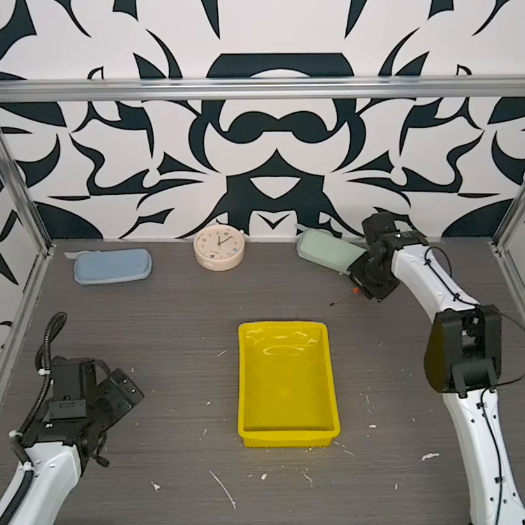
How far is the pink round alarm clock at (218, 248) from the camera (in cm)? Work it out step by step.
Actual size: about 12.5 cm
Opposite edges: (193, 248), (244, 248)
Apparent size = 244 - 193 = 51 px
Focal length: about 480 px
Depth = focal length * actual size / apparent size = 480 * 12.5 / 51 = 117.6 cm
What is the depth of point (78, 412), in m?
0.667
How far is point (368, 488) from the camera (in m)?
0.855
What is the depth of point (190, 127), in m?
1.041
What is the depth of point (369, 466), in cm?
87.8
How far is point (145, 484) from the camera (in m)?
0.859
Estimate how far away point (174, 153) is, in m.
1.098
